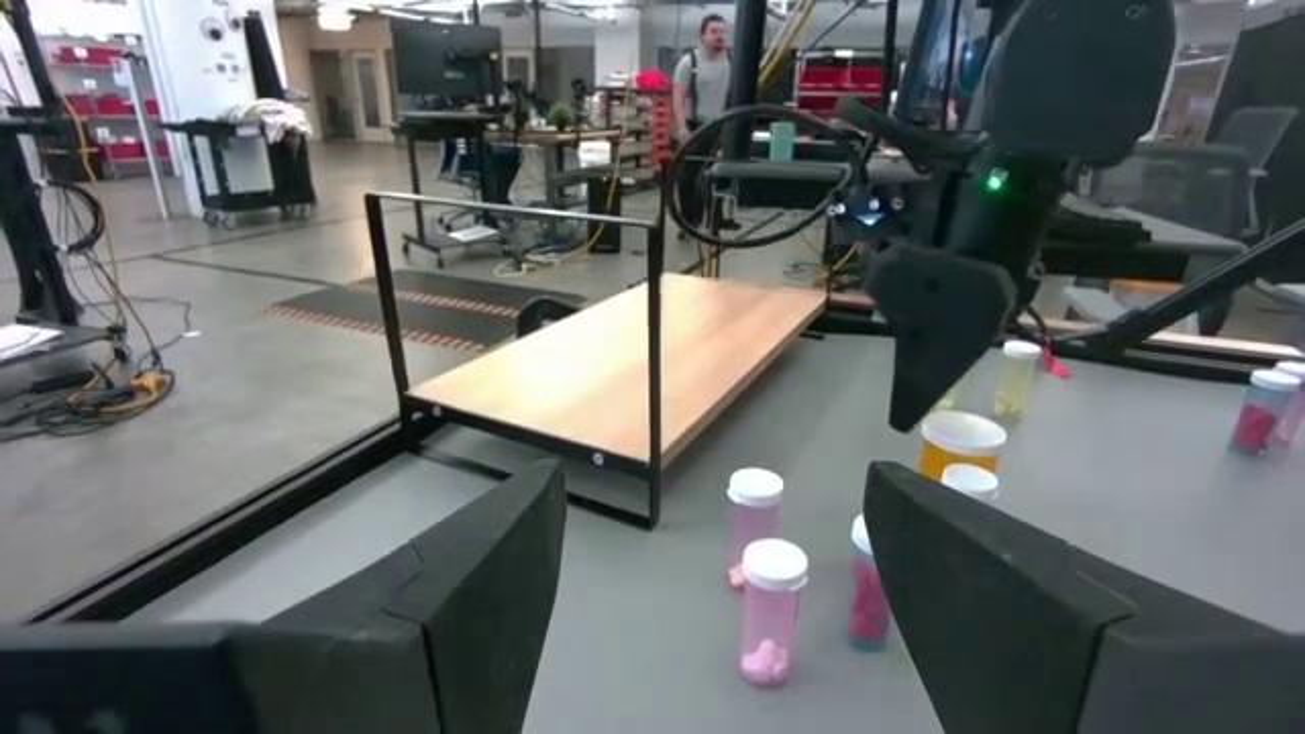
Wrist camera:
Prompt: Now determine: the pink bottle @ (771, 557) or the yellowish bottle @ (1022, 353), which is farther from the camera?
Response: the yellowish bottle

Prompt: Can you estimate how wide the pink bottle @ (771, 557) actually is?
Response: 2.2 centimeters

Prompt: How far does the yellowish bottle @ (1022, 353) sit from the pink bottle @ (771, 557)?
Response: 37.0 centimeters

